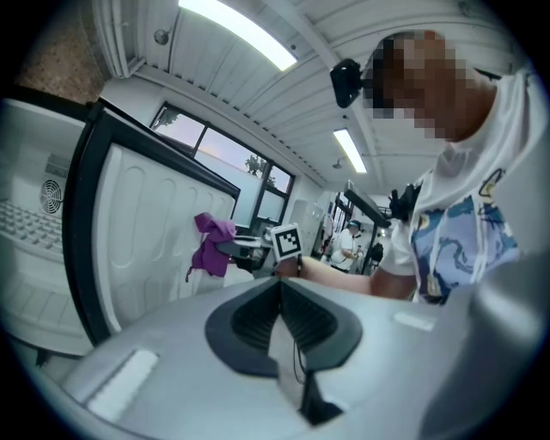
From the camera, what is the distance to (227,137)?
2.063 meters

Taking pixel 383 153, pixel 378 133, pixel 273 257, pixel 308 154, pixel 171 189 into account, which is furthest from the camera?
pixel 308 154

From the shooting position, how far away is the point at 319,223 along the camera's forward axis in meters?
3.268

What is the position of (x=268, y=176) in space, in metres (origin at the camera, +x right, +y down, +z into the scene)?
(-0.147, -0.868, 2.773)

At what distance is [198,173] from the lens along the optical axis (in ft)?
0.719

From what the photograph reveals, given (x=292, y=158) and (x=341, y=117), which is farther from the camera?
(x=292, y=158)

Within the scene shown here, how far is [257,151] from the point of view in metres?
2.483

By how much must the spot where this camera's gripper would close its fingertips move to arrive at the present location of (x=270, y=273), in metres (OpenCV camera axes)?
(-0.019, 0.072, 0.160)

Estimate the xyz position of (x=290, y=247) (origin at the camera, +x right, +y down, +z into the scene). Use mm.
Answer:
(31, 64, 267)

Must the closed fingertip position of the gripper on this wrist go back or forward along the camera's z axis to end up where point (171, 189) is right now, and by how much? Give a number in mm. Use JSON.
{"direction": "forward", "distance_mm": 71}

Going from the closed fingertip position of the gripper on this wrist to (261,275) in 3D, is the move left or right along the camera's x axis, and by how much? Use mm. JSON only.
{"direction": "left", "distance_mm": 38}

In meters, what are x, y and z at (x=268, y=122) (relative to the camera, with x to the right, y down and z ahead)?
(-0.112, -1.556, 1.887)

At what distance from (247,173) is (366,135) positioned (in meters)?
2.080

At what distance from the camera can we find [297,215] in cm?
291.5

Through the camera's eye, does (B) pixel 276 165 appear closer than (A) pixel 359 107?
No

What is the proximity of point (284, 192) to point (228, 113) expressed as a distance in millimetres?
2071

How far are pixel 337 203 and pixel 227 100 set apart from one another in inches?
147.45

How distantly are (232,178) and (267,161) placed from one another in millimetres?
886

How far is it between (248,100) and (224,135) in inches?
30.94

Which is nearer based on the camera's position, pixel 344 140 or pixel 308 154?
pixel 344 140

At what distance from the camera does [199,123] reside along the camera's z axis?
5.613 feet

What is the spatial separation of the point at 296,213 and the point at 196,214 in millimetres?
2764

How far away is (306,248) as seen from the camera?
10.129 ft

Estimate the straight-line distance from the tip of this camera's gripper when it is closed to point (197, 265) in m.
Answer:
0.256

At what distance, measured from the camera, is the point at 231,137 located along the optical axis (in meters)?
2.091

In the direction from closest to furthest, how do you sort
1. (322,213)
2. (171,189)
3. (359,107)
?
1. (171,189)
2. (359,107)
3. (322,213)

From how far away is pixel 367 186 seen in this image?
2873 mm
